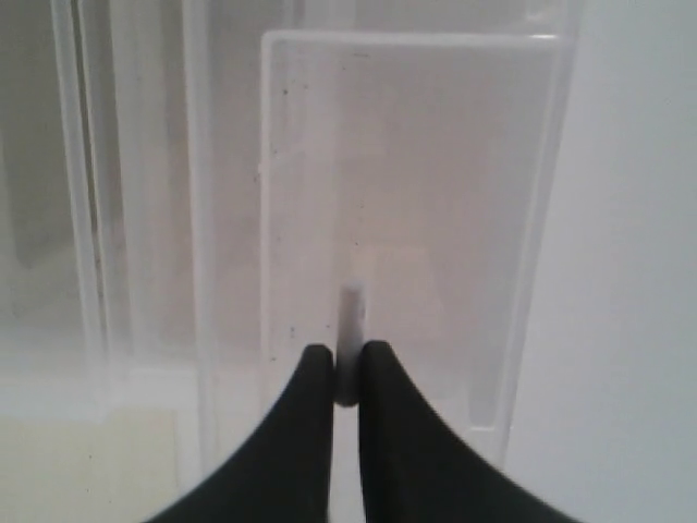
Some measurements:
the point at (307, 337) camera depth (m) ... 0.23
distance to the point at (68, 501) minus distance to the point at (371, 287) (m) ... 0.04
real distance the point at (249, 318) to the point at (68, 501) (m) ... 0.14
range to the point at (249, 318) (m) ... 0.23
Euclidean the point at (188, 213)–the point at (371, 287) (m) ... 0.08
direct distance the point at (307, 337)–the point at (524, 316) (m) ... 0.09
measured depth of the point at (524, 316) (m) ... 0.21
